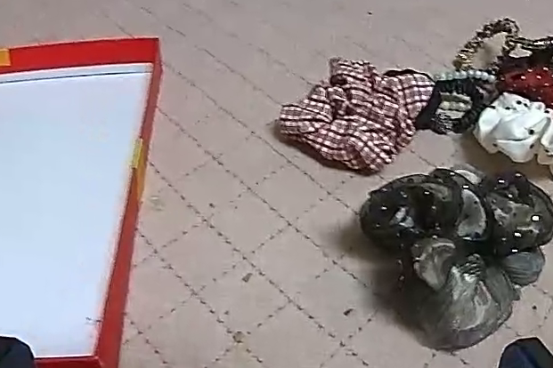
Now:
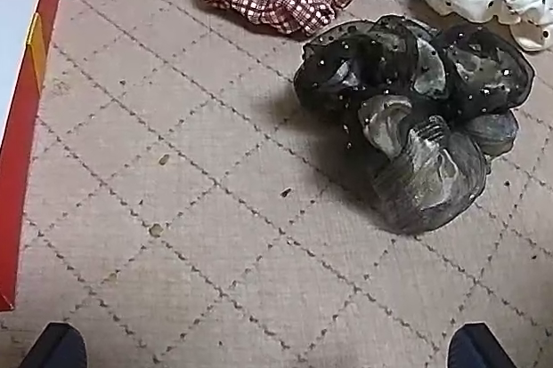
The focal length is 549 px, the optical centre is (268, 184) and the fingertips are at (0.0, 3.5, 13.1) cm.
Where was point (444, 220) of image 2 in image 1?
[477, 340]
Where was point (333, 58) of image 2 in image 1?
[393, 204]
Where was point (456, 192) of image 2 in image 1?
[488, 317]
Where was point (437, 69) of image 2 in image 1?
[478, 215]
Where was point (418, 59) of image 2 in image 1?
[462, 207]
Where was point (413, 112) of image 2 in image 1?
[456, 252]
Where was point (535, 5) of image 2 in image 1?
out of view
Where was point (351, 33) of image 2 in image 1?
[409, 184]
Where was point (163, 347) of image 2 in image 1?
out of view
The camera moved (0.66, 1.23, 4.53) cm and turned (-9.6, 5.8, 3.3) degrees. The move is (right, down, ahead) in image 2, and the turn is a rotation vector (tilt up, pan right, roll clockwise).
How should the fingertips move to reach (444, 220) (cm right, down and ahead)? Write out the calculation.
Match in image 1: (477, 340)
Lens distortion: too large to triangulate
Depth ≈ 19.9 cm
Right of the camera ≈ 6.6 cm
Down from the camera ≈ 1.4 cm
Offset = (right, down, depth) − fingertips = (6.6, 1.4, 19.9) − (0.0, 3.5, 13.1) = (6.6, -2.1, 6.8) cm
If I closed now, would that point be between the fingertips? no
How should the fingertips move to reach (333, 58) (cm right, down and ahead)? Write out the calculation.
Match in image 1: (393, 204)
Lens distortion: too large to triangulate
Depth ≈ 19.7 cm
Right of the camera ≈ 2.4 cm
Down from the camera ≈ -4.7 cm
Offset = (right, down, depth) − fingertips = (2.4, -4.7, 19.7) − (0.0, 3.5, 13.1) = (2.4, -8.2, 6.6) cm
If I closed now, would that point be between the fingertips? no
